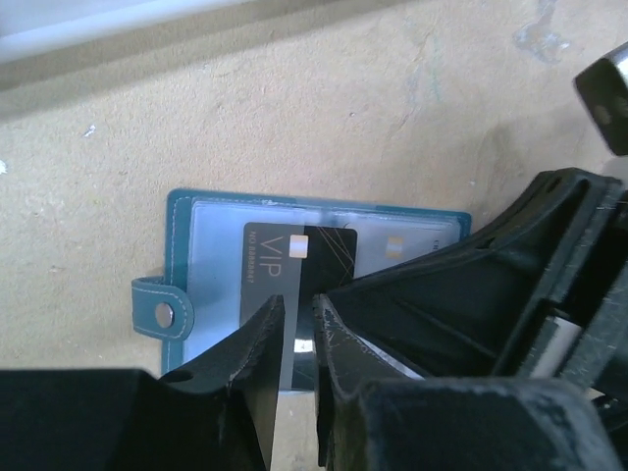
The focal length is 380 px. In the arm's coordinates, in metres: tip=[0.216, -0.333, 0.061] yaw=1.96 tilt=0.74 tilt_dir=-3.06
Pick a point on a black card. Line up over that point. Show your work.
Black card: at (297, 262)
Where the gripper would land: (281, 282)
Gap right in the picture ≈ 0.008 m
Gap up in the picture ≈ 0.009 m
Picture right, in the arm's axes = (cos(yaw), sin(yaw)) = (cos(1.96), sin(1.96)) = (-0.379, 0.925)
Picture up, in the arm's axes = (-sin(yaw), cos(yaw)) = (-0.925, -0.379)
Move = gap right × picture right + gap up × picture up = 0.008 × (-0.379, 0.925) + 0.009 × (-0.925, -0.379) = (-0.011, 0.004) m
New position = tip + move = (0.216, -0.333) + (-0.011, 0.004) = (0.205, -0.329) m
Length of the move = √((-0.011)² + 0.004²) = 0.012 m
Lined up before the move (within 0.02 m)? 0.012 < 0.02, so yes
